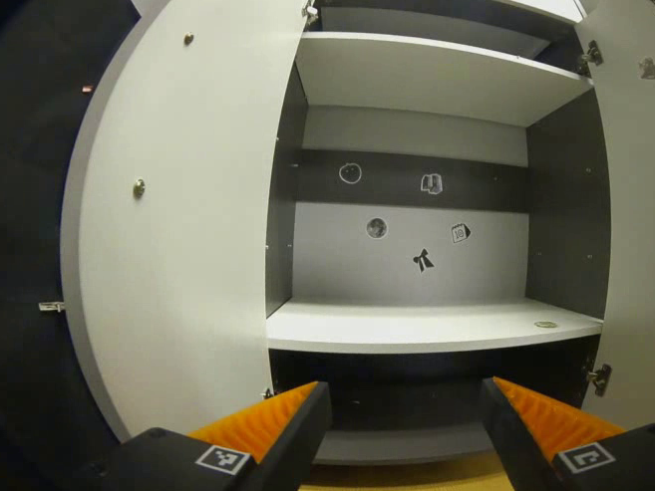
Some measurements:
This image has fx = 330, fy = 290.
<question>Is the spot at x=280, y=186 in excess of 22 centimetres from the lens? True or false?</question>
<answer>true</answer>
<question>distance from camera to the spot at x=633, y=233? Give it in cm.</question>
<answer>~26.4 centimetres</answer>
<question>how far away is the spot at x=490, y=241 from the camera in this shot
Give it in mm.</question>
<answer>~601 millimetres</answer>
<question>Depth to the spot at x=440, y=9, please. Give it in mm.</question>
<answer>~405 millimetres</answer>
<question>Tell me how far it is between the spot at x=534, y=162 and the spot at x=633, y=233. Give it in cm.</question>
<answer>~34.6 centimetres</answer>
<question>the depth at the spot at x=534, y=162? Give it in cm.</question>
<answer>~55.0 centimetres</answer>
